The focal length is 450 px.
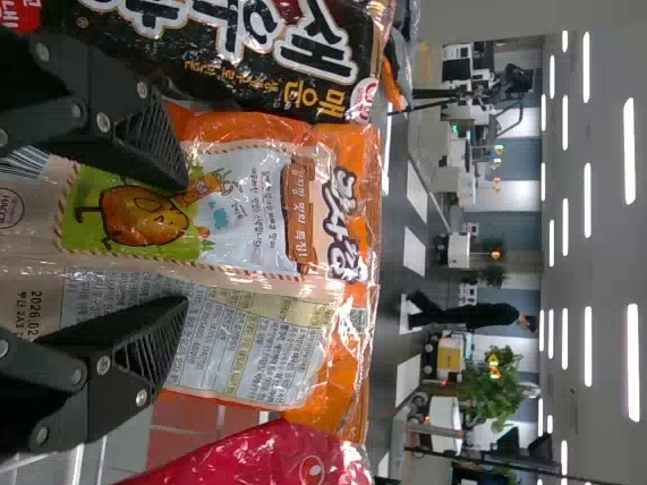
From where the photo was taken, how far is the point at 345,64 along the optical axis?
0.767 feet

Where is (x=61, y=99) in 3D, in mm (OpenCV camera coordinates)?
(-65, -36, 114)

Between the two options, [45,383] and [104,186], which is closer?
[45,383]

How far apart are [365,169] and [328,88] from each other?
1.85 inches

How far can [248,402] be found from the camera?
192 mm

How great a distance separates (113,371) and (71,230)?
0.233ft

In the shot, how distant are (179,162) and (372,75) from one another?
0.403 feet

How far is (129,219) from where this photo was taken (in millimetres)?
175

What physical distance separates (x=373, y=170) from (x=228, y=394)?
13.0cm

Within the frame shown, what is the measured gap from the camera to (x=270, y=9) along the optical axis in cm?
22.0

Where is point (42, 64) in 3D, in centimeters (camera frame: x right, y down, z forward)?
(-6.8, -4.3, 11.0)

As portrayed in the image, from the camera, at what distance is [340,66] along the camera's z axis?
23.3 centimetres

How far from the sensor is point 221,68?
21.7 centimetres

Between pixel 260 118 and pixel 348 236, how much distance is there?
0.068m

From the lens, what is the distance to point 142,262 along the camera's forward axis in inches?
6.96

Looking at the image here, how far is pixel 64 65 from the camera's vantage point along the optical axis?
115 mm

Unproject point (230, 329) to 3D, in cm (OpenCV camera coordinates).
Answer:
(-3.8, 3.6, 18.5)

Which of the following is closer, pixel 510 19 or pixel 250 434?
pixel 250 434

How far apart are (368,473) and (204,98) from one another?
0.214 m

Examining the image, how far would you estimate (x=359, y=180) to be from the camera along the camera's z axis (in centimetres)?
22.4

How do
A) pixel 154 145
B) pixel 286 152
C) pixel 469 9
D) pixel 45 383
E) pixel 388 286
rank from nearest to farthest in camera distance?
1. pixel 45 383
2. pixel 154 145
3. pixel 286 152
4. pixel 469 9
5. pixel 388 286

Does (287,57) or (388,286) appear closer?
(287,57)

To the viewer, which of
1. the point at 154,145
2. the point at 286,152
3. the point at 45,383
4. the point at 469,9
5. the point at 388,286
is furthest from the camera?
the point at 388,286
